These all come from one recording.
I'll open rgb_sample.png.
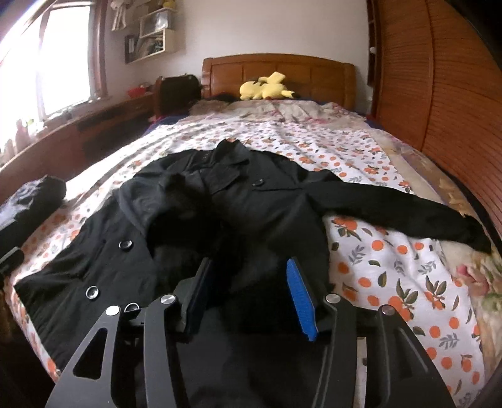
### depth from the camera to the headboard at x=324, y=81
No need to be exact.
55 in

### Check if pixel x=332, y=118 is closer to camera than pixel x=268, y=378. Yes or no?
No

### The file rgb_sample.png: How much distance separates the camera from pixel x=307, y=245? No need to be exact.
10 in

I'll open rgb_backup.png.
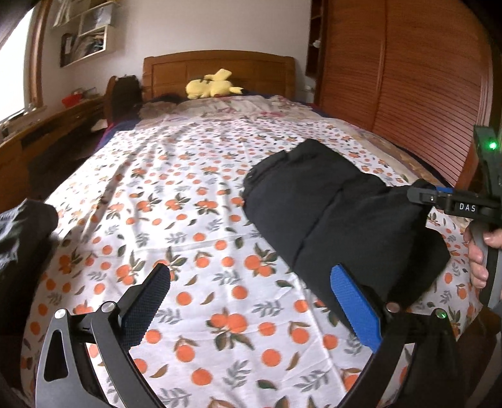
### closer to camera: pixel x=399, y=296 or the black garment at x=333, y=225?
Pixel x=399, y=296

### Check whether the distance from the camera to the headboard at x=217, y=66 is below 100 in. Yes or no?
Yes

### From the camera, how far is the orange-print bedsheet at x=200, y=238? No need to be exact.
12 in

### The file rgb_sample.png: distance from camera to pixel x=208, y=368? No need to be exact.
5 in

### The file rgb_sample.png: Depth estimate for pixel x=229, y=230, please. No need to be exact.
11 in

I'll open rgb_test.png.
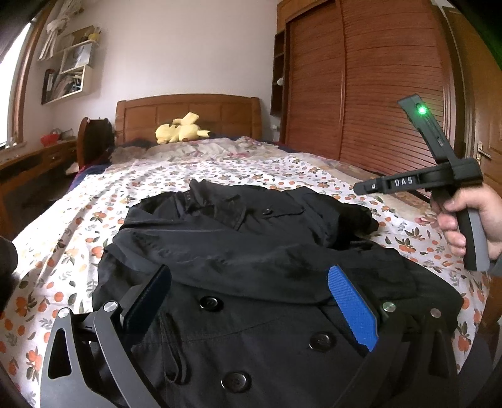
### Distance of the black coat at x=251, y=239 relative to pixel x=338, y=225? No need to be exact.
6 in

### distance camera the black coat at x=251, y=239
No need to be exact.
13 in

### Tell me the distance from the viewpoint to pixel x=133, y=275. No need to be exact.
9 in

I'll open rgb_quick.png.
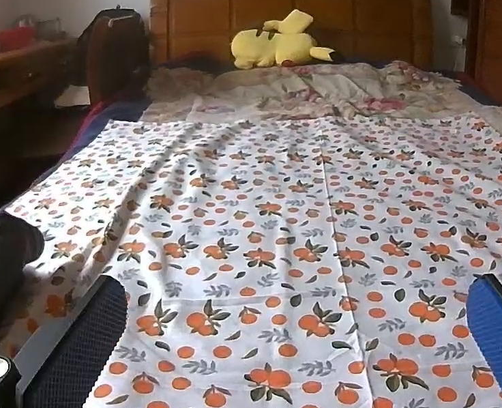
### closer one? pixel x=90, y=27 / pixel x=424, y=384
Pixel x=424, y=384

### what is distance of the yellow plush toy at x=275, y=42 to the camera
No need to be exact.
74 in

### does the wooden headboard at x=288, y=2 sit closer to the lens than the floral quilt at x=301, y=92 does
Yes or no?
No

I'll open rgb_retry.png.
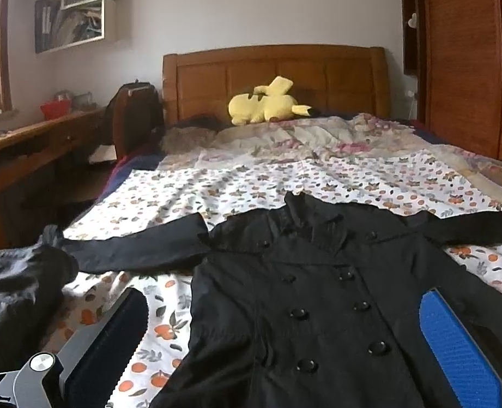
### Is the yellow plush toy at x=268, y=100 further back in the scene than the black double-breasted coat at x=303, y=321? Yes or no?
Yes

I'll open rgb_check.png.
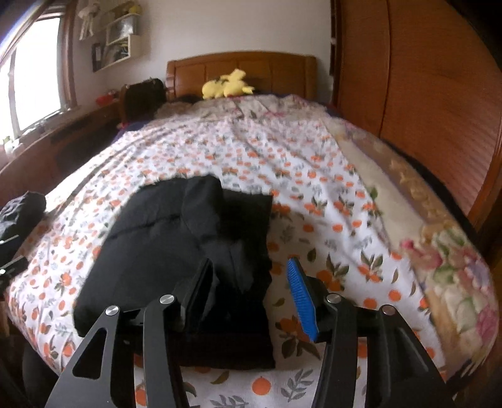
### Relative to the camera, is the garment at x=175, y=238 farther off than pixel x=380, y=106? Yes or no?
No

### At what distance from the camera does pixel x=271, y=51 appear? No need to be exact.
54 in

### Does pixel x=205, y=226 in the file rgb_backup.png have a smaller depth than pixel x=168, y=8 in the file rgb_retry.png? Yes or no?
Yes

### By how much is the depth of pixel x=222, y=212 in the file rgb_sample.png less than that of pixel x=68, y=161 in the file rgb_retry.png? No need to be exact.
54 in

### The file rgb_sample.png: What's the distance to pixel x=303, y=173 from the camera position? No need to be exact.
17 in

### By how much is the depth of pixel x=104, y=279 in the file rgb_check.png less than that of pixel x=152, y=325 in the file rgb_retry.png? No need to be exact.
12 in

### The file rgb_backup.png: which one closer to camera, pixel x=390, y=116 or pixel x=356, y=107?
Pixel x=390, y=116

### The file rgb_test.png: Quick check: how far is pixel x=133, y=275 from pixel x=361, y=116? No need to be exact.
49 in

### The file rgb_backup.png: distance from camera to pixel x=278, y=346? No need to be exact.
7 in

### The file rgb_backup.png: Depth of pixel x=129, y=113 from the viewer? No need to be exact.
45 in

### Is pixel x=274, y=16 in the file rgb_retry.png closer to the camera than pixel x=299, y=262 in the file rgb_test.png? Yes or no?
No

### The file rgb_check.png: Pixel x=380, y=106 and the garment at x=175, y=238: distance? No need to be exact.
44 in

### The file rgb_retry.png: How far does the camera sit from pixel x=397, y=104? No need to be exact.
86 in

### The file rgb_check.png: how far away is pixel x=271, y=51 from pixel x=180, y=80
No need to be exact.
37 in

